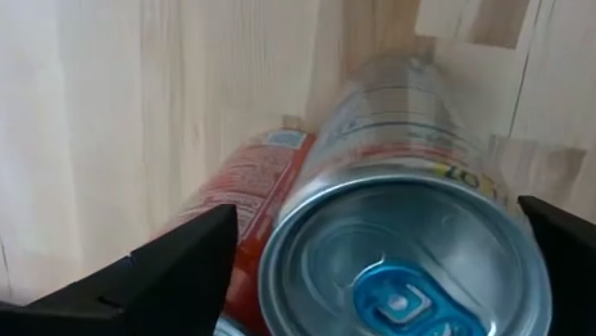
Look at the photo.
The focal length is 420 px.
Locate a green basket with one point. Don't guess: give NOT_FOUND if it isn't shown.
NOT_FOUND
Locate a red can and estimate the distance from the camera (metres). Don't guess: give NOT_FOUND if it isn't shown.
(253, 194), 0.135 m
